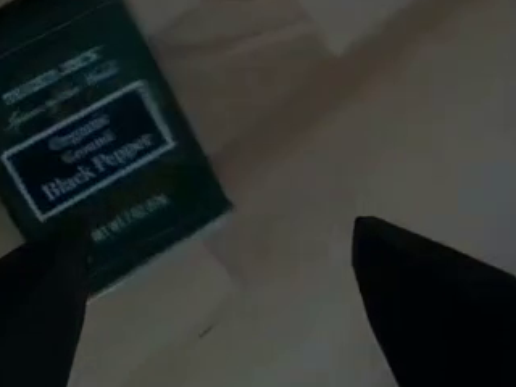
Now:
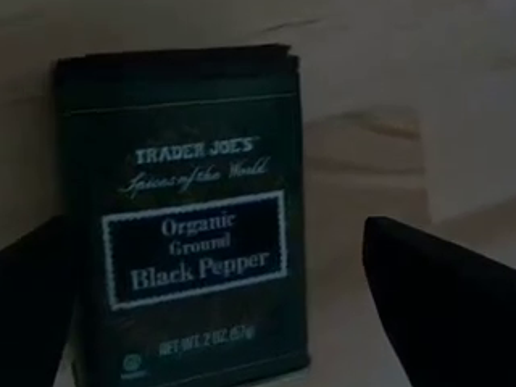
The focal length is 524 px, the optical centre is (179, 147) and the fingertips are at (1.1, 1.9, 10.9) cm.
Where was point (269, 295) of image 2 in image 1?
[166, 165]
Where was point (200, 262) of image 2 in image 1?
[94, 160]
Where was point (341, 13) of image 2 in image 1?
out of view
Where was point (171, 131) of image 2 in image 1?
[24, 70]
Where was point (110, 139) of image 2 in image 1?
out of view
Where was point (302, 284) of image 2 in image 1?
[196, 147]
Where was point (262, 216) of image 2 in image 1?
[129, 107]
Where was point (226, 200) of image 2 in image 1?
[93, 105]
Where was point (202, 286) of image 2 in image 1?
[105, 178]
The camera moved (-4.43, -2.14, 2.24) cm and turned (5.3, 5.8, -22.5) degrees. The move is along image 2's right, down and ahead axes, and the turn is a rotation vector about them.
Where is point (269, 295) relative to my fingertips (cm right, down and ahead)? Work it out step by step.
Same point in image 1: (166, 165)
Lens distortion: small
Without the rotation = (166, 165) rotated by (-5.3, -5.8, 22.5) degrees = (98, 196)
Parallax in x = 98 - 269 = -171 px
Pixels from centre = 98 - 179 = -81 px
Depth = (focal length * move right - pixels from centre * move ahead) / parallax = (524 * (-4.43) - (-81) * 2.24) / (-171) = (-2321.32 - (-181.44)) / (-171) = -2139.88 / (-171) = 12.5 cm
Right of the camera = (x - centre x) * depth / focal length = (269 - 179) * 12.5 / 524 = 2.1 cm
Down from the camera = (y - centre y) * depth / focal length = (295 - 147) * 12.5 / 524 = 3.5 cm
Offset = (right, down, depth) - fingertips = (2.1, 3.5, 12.5) - (1.1, 1.9, 10.9) = (1.0, 1.6, 1.6) cm
Would closing now pinch that exact spot? no
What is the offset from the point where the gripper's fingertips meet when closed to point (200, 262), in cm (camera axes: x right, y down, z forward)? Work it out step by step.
Same point in image 1: (94, 160)
Lens distortion: small
Without the rotation = (94, 160) rotated by (-5.3, -5.8, 22.5) degrees = (31, 163)
Parallax in x = 31 - 200 = -169 px
Pixels from centre = 31 - 179 = -148 px
Depth = (focal length * move right - pixels from centre * move ahead) / parallax = (524 * (-4.43) - (-148) * 2.24) / (-169) = (-2321.32 - (-331.52)) / (-169) = -1989.8 / (-169) = 11.8 cm
Right of the camera = (x - centre x) * depth / focal length = (200 - 179) * 11.8 / 524 = 0.5 cm
Down from the camera = (y - centre y) * depth / focal length = (262 - 147) * 11.8 / 524 = 2.6 cm
Offset = (right, down, depth) - fingertips = (0.5, 2.6, 11.8) - (1.1, 1.9, 10.9) = (-0.6, 0.7, 0.9) cm
Would closing now pinch that exact spot? maybe
